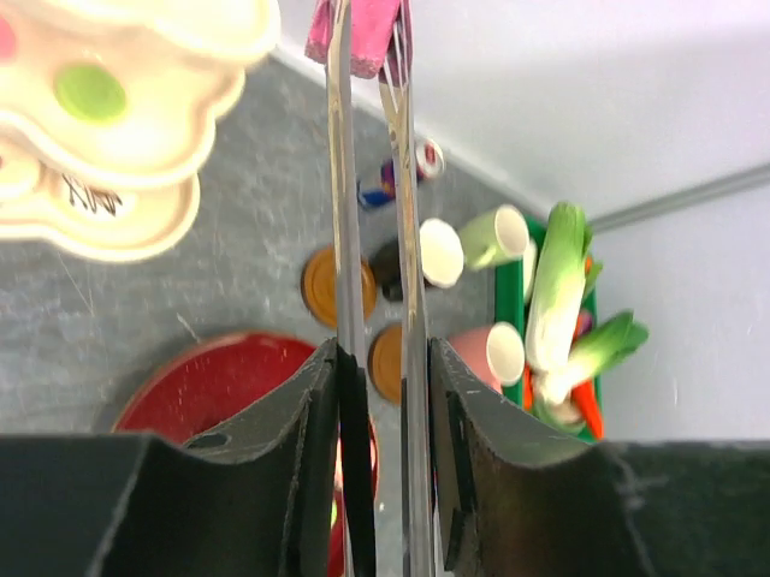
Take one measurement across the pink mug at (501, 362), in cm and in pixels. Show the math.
True size: about 8.8 cm
Endpoints: (478, 329), (514, 381)
Apparent size = sqrt((514 - 478)^2 + (381 - 329)^2) = 63 px
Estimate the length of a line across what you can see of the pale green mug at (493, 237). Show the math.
True size: about 8.2 cm
Endpoints: (486, 212), (502, 264)
Apparent size = sqrt((502 - 486)^2 + (264 - 212)^2) = 54 px
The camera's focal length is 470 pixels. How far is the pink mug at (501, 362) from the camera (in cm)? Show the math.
Distance from the camera = focal length * true size / apparent size = 470 * 8.8 / 63 = 65.7 cm
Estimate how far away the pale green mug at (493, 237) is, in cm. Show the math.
Distance from the camera = focal length * true size / apparent size = 470 * 8.2 / 54 = 71.4 cm
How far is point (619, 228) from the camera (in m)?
0.997
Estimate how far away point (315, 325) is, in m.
0.586
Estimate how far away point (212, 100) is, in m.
0.401
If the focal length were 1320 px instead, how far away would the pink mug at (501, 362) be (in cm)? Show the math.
Distance from the camera = focal length * true size / apparent size = 1320 * 8.8 / 63 = 184.4 cm
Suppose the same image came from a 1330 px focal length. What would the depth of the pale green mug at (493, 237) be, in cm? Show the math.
Distance from the camera = focal length * true size / apparent size = 1330 * 8.2 / 54 = 202.0 cm
